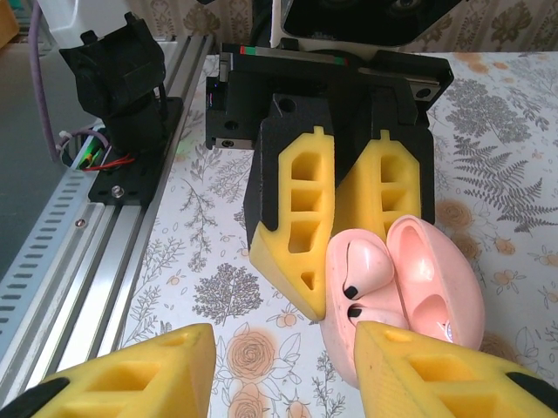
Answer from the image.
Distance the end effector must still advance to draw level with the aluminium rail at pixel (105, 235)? approximately 24.3 cm
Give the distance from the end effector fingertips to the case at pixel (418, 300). approximately 4.0 cm
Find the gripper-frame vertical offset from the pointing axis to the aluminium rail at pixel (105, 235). 10.4 cm down
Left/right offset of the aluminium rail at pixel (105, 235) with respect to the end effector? 18.5 cm to the left
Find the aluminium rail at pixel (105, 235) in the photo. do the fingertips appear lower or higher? lower
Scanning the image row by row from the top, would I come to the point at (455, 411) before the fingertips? no
